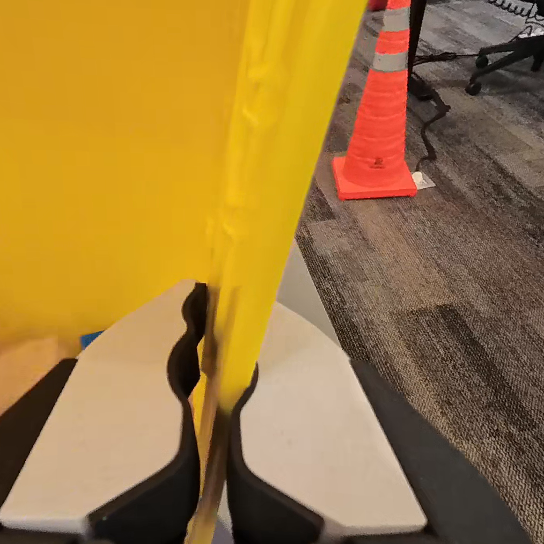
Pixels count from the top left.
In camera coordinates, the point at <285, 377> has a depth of 0.09m.
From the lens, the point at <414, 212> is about 1.75m away.
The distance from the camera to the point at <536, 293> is 1.41m.
